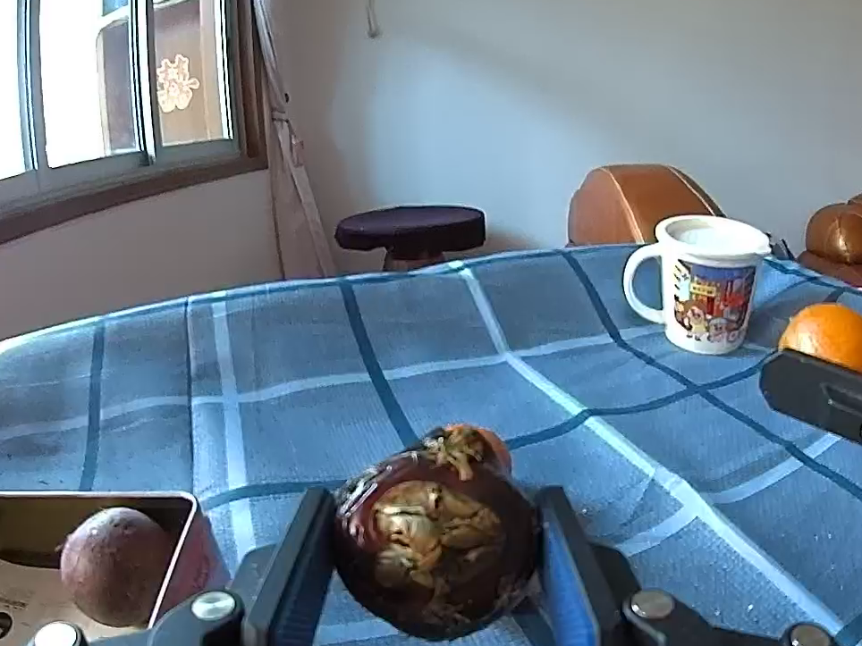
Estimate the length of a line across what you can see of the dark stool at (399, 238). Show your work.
Actual size ≈ 57.9 cm
Edge pixels: (335, 238), (485, 238)
Apparent size = 485 - 335 = 150 px
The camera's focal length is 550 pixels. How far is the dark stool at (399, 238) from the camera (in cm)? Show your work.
Depth = focal length * actual size / apparent size = 550 * 57.9 / 150 = 212.3 cm
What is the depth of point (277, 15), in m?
1.916
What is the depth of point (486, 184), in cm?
240.4
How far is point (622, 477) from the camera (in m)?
0.269
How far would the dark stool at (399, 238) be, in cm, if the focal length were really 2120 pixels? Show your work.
Depth = focal length * actual size / apparent size = 2120 * 57.9 / 150 = 818.3 cm
